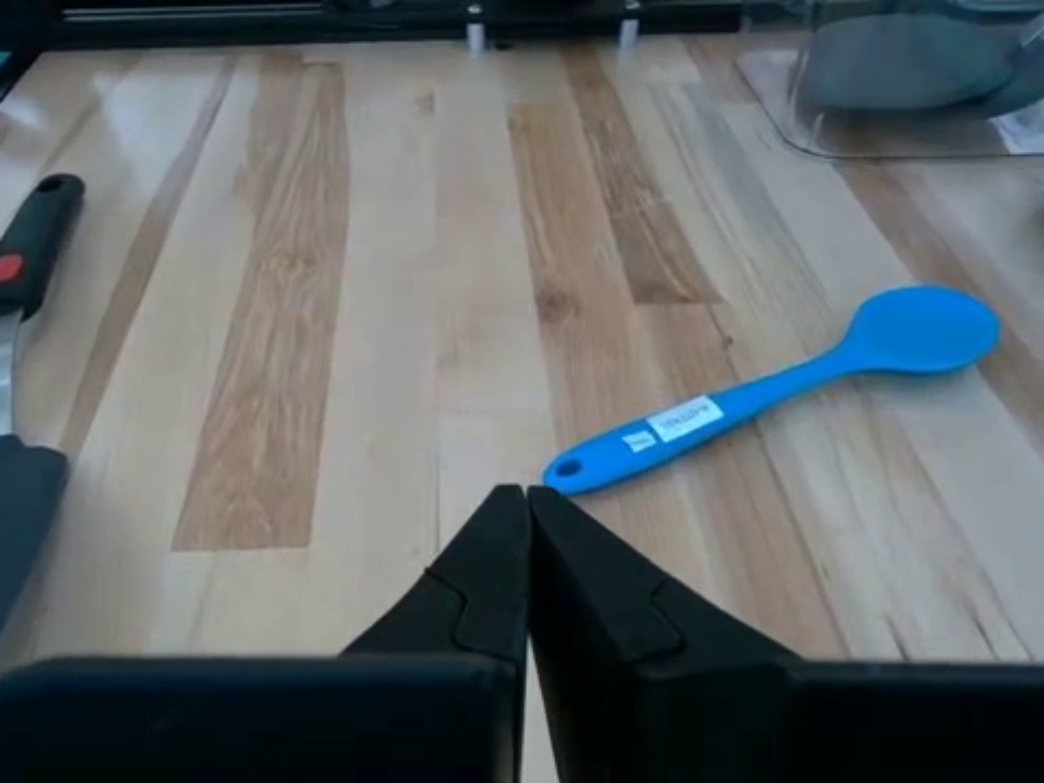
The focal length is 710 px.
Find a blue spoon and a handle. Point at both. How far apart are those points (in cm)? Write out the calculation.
Blue spoon: pixel (925, 329), depth ≈ 28.2 cm
Handle: pixel (11, 286), depth ≈ 28.3 cm
Difference in the image plane ≈ 36.8 cm
Depth difference = 28.3 − 28.2 = 0.1 cm
Distance = √(difference in the image plane² + depth difference²) = √(36.8² + 0.1²) = 36.8 cm
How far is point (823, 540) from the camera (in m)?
0.234
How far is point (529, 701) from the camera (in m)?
0.200
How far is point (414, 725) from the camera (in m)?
0.035
